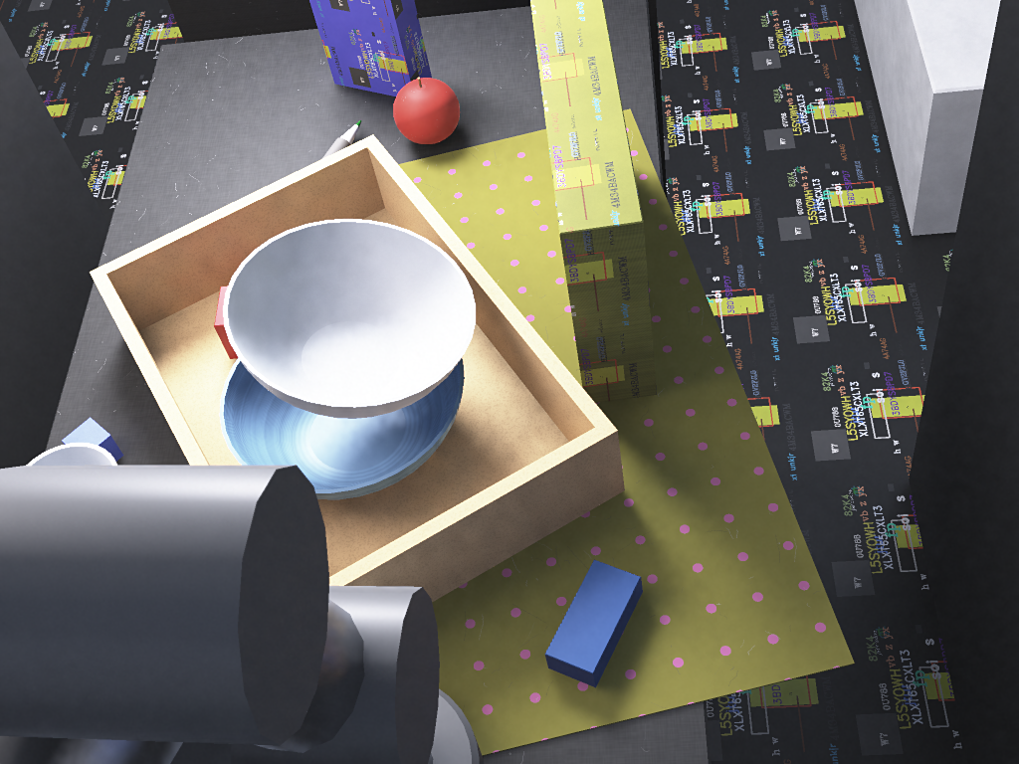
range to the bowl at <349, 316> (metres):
0.995
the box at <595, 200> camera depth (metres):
0.857
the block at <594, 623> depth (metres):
0.851
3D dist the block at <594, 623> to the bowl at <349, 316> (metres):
0.310
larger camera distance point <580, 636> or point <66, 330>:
point <66, 330>
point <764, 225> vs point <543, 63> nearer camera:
point <543, 63>
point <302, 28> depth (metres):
1.438
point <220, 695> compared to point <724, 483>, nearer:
point <220, 695>
